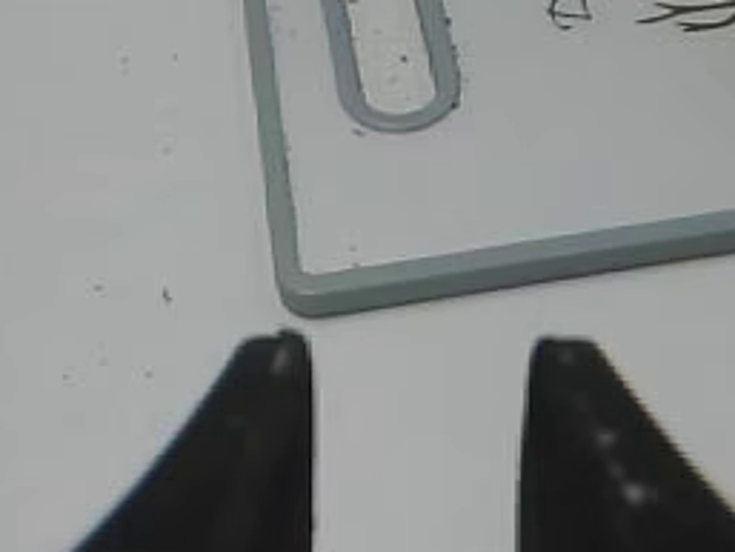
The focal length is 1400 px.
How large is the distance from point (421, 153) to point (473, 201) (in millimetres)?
25

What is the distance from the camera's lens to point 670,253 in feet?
1.389

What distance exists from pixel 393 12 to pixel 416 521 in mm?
185

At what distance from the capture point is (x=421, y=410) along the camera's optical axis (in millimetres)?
401

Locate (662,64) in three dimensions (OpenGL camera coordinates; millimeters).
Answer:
(98, 70, -459)

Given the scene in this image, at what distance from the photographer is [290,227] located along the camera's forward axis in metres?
0.433

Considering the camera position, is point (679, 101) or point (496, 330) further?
point (679, 101)

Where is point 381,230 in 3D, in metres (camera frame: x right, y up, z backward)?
(0.004, 0.014, -0.430)

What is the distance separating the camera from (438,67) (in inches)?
18.34

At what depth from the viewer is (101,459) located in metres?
0.398

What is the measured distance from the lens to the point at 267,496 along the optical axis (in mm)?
95

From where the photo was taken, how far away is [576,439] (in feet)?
0.330

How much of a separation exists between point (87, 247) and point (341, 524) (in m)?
0.121

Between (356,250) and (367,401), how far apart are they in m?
0.049

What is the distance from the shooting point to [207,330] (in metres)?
0.418

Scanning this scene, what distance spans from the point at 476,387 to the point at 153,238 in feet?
0.363

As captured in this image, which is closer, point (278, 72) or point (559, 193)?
point (559, 193)

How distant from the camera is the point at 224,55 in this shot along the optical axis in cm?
47.7

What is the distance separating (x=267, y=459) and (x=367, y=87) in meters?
0.374

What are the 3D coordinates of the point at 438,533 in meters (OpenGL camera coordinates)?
(0.019, -0.066, -0.381)
